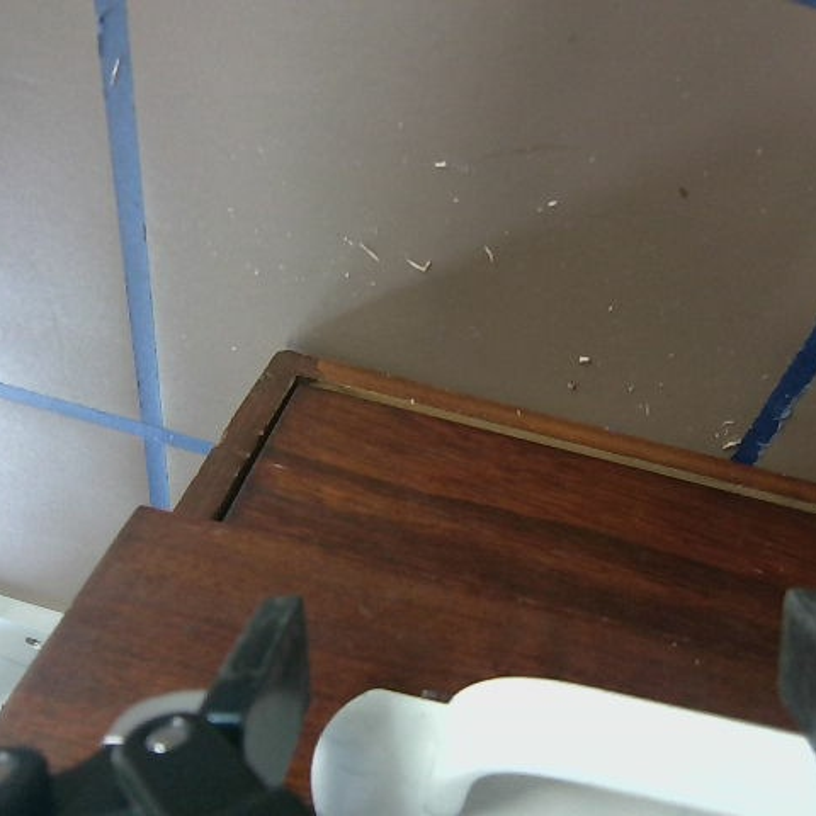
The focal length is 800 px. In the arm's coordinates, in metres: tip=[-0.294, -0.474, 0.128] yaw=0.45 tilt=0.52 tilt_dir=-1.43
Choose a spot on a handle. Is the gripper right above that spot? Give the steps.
Handle: at (609, 748)
Going straight down, the gripper lands at: (595, 264)
Offset right in the picture: about 0.017 m
Offset up in the picture: about -0.047 m
Picture right, in the arm's axes = (cos(yaw), sin(yaw)) = (cos(0.45), sin(0.45)) = (0.900, 0.435)
Picture up, in the arm's axes = (-sin(yaw), cos(yaw)) = (-0.435, 0.900)
Move = offset right * picture right + offset up * picture up = 0.017 * (0.900, 0.435) + (-0.047) * (-0.435, 0.900) = (0.036, -0.035) m
Target = tip + move = (-0.294, -0.474) + (0.036, -0.035) = (-0.258, -0.509) m
Length of the move = sqrt(0.036^2 + (-0.035)^2) = 0.050 m
Lined up (within 0.02 m)? 0.050 >= 0.02, so no
